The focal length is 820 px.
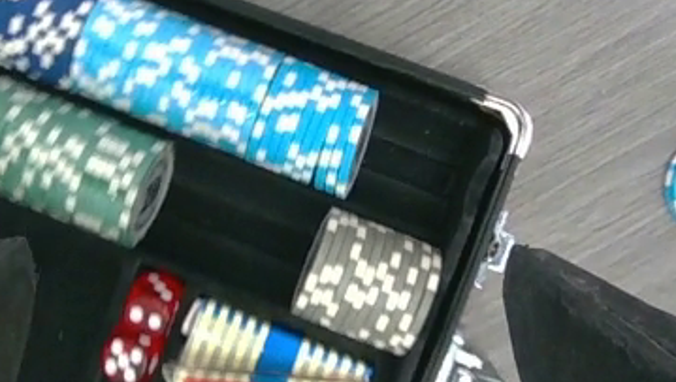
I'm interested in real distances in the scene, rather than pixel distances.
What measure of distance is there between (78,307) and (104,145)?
0.071 metres

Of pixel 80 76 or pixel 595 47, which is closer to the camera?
pixel 80 76

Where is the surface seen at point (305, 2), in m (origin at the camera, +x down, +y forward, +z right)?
(-0.074, 0.319, -0.013)

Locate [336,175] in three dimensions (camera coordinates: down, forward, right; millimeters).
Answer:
(-5, 276, -1)

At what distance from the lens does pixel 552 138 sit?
12.54 inches

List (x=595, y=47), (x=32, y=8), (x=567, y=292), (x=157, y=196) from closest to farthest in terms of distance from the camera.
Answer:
(x=567, y=292) < (x=32, y=8) < (x=157, y=196) < (x=595, y=47)

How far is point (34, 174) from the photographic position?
0.893 ft

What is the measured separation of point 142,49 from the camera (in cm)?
27.1

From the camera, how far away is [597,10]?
0.319m

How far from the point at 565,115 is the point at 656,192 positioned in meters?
0.045

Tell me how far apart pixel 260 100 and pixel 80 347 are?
4.76 inches

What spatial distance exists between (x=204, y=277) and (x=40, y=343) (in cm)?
7.6

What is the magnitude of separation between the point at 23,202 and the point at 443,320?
0.153m

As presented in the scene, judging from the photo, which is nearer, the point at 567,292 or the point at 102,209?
the point at 567,292

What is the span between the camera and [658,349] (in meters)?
0.096

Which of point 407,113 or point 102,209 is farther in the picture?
point 407,113

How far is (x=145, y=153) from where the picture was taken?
0.907ft

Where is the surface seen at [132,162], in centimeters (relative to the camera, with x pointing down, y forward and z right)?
(-1.0, 27.3, -7.0)

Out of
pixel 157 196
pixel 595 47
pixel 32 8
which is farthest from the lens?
pixel 595 47

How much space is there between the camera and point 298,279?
30.5 centimetres

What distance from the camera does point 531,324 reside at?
13.7 cm

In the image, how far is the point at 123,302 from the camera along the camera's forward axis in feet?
0.965

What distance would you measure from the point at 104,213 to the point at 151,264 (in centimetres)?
3.0
